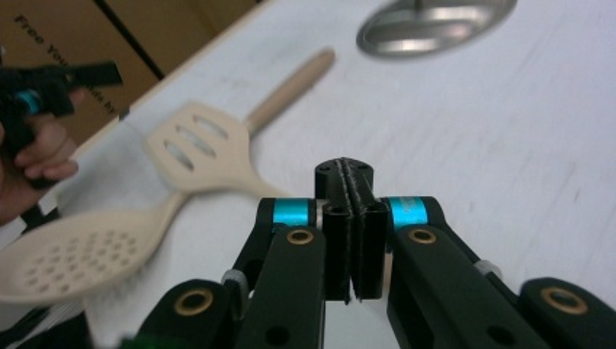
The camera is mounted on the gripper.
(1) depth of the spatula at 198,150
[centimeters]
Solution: 26.4
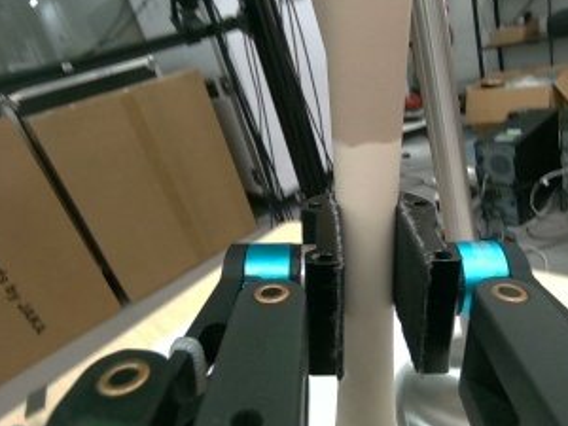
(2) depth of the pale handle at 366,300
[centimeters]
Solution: 9.4
